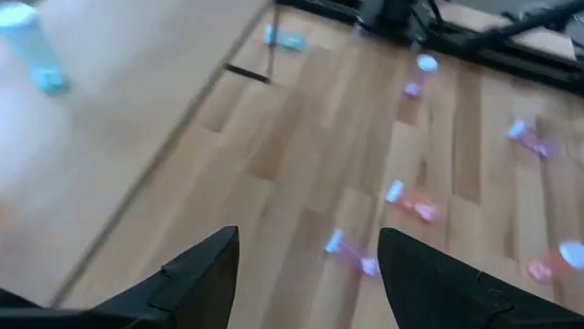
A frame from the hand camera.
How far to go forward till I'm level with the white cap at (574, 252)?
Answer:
Looks like 21.8cm.
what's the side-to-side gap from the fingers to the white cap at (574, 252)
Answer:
Close to 29.7cm to the right.
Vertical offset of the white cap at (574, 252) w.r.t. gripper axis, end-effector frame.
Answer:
Just 13.5cm down.
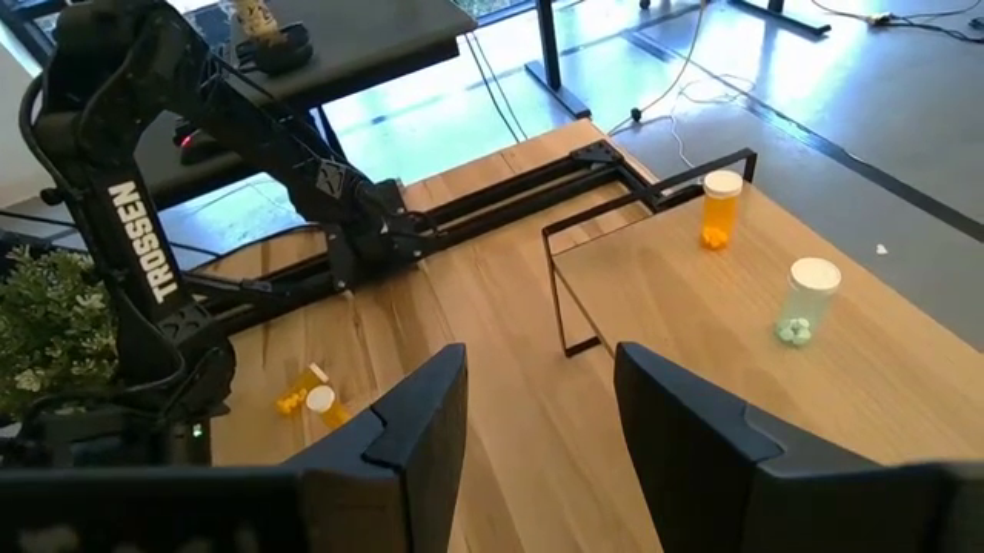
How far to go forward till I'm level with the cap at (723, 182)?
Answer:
Looks like 27.8cm.
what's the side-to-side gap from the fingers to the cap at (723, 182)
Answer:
Close to 15.4cm to the right.
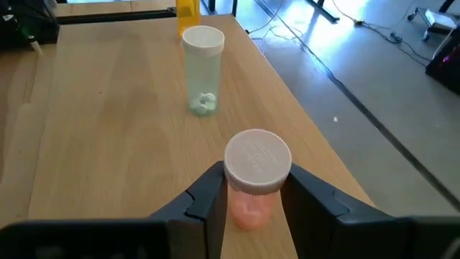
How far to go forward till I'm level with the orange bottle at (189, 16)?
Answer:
Looks like 15.5cm.
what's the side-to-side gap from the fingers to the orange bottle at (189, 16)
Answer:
Close to 5.5cm to the left.
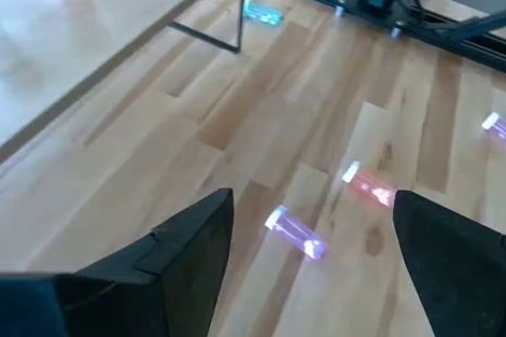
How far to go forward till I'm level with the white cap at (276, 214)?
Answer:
Looks like 21.1cm.
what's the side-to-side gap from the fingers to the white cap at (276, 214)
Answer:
Close to 2.4cm to the left.
